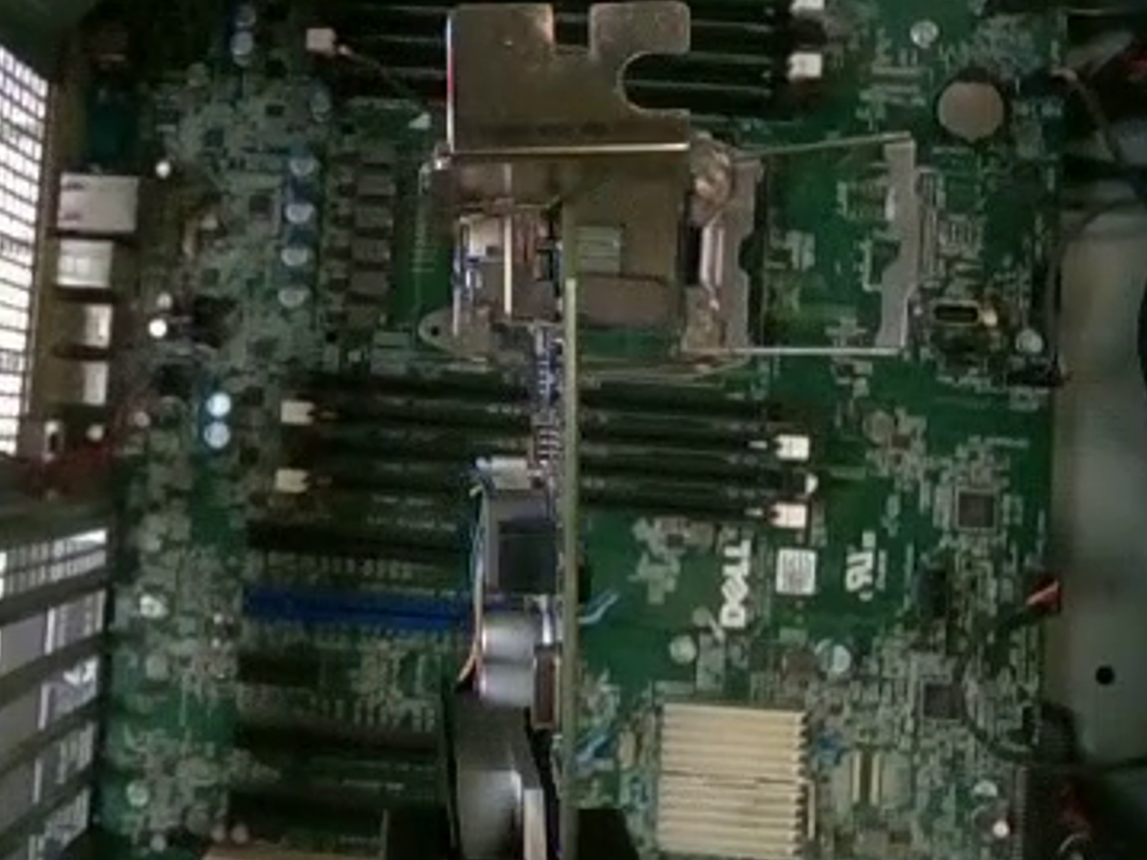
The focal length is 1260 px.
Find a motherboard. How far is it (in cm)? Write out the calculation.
Location: (816, 414)
Edge pixels: (107, 452), (1050, 472)
Size in pixels = √((1050 - 107)² + (472 - 452)²) = 943 px
Real size ≈ 28.9 cm
Distance = focal length × real size / size in pixels = 1260 × 28.9 / 943 = 38.6 cm
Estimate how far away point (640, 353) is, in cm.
38.7
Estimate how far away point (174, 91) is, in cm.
40.3
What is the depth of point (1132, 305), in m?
0.38
